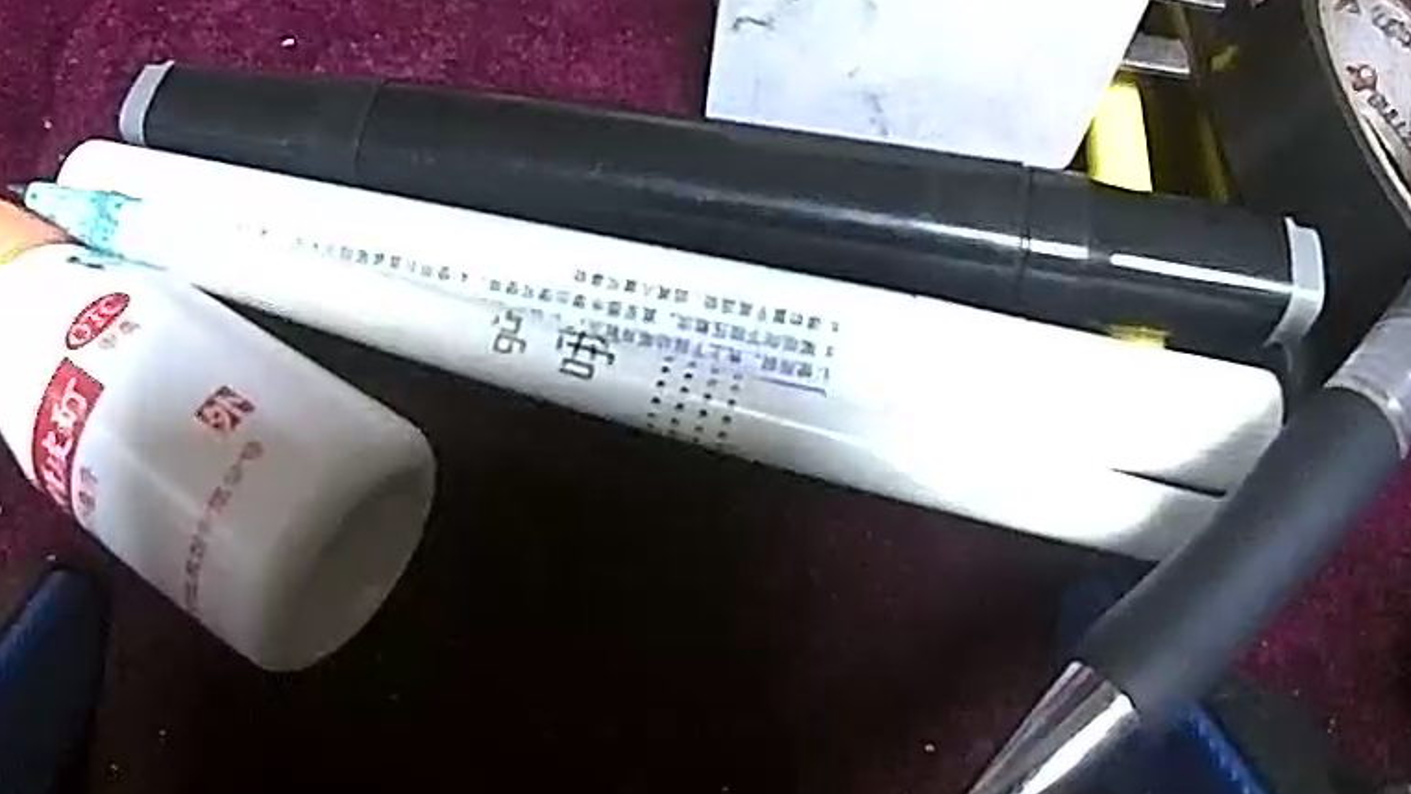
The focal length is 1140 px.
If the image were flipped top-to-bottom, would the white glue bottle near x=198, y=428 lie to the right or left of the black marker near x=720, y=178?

left

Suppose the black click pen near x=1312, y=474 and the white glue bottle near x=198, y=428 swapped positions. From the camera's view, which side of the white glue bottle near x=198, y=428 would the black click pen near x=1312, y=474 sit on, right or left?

left

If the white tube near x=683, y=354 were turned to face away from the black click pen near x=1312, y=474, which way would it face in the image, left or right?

left

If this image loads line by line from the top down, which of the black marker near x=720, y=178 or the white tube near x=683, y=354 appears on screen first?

the black marker

